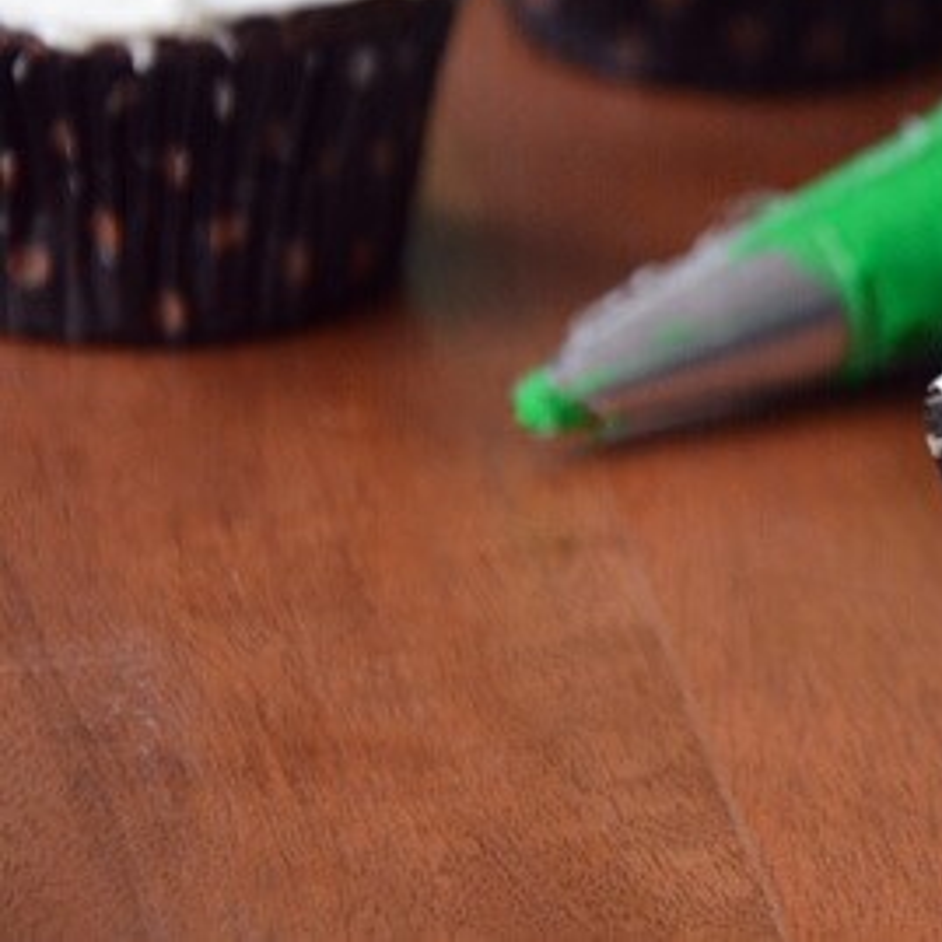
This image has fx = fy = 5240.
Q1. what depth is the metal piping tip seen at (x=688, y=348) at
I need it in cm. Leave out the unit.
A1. 52.8

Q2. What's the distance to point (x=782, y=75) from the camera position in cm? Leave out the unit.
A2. 61.4

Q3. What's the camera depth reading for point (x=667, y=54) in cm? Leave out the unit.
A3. 61.3

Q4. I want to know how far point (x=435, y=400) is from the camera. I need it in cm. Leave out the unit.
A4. 53.4

